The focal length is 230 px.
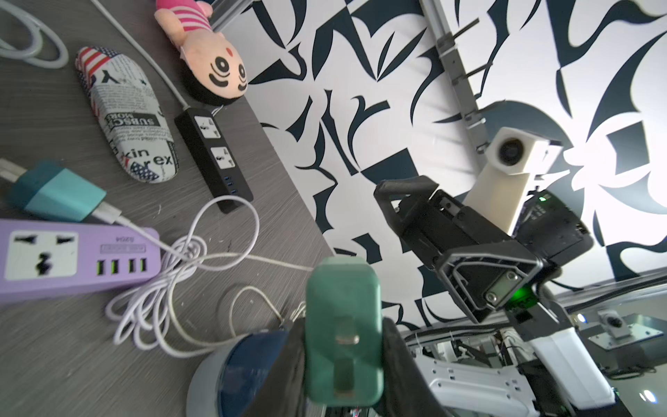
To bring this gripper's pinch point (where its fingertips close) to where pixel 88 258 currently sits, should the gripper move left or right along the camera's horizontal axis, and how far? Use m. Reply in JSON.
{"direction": "left", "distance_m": 0.210}

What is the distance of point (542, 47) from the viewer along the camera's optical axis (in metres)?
0.475

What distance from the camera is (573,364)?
0.293 meters

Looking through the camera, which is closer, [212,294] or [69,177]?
[69,177]

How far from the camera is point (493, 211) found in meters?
0.201

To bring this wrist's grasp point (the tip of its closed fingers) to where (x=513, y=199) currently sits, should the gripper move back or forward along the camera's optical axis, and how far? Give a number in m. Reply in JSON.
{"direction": "forward", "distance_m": 0.099}

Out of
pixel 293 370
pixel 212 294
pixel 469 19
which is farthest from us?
pixel 469 19

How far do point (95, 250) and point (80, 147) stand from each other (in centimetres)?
11.9

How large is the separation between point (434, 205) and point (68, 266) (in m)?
0.314

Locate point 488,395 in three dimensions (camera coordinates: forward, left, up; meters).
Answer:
(0.373, -0.239, -0.292)

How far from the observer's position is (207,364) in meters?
0.261

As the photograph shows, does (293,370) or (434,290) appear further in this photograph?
(434,290)

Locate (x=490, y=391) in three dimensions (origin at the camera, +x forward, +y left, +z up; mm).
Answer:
(376, -242, -288)

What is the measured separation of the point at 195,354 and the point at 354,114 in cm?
53.4

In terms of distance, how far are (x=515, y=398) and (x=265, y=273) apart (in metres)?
0.443

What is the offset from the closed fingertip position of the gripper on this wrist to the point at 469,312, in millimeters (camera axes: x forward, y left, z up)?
(76, -95, -26)

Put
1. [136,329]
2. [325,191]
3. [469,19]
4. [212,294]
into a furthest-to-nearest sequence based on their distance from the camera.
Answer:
[325,191] → [469,19] → [212,294] → [136,329]

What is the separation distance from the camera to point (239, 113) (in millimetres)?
526

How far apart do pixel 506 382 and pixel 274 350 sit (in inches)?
15.63

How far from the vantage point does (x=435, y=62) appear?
0.528 metres

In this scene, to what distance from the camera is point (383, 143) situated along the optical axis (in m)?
0.605

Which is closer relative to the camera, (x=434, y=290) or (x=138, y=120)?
(x=138, y=120)

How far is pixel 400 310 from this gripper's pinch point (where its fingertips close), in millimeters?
754

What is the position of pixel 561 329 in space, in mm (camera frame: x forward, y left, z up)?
(276, -264, -143)

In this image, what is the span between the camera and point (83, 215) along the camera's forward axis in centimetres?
20.1

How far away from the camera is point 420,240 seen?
0.226 m

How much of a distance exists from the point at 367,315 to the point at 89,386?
0.876ft
